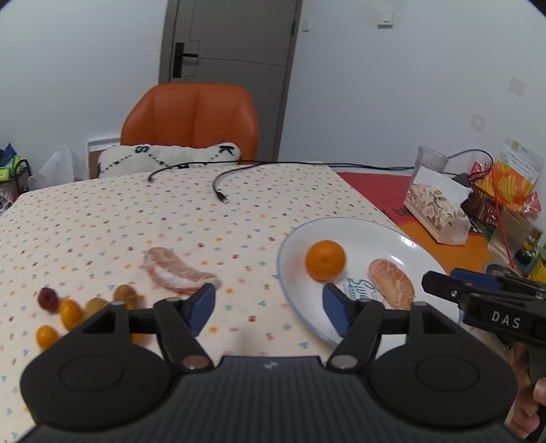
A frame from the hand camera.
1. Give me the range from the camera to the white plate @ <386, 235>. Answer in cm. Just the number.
31
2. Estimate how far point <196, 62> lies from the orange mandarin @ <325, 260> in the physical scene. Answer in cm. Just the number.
157
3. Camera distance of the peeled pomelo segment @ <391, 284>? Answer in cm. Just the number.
25
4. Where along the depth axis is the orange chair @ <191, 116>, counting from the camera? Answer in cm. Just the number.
79
